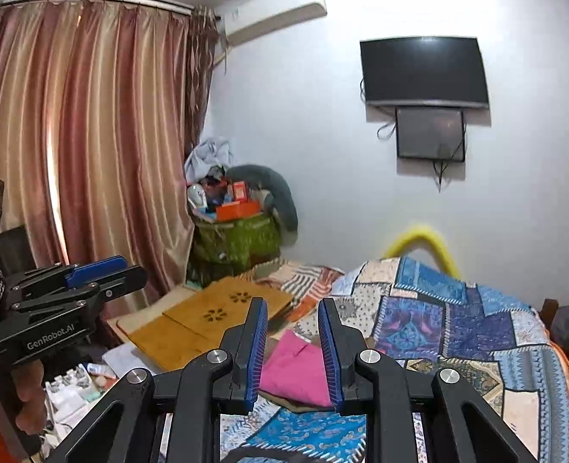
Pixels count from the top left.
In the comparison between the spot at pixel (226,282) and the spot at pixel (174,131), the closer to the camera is the spot at pixel (226,282).
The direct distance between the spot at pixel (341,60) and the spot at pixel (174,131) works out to 4.1 ft.
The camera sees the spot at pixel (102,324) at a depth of 4.0 ft.
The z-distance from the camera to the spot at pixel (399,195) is 4.7 ft.
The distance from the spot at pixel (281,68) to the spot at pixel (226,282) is 5.0 ft.
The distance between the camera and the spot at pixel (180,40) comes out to 5.4 ft.
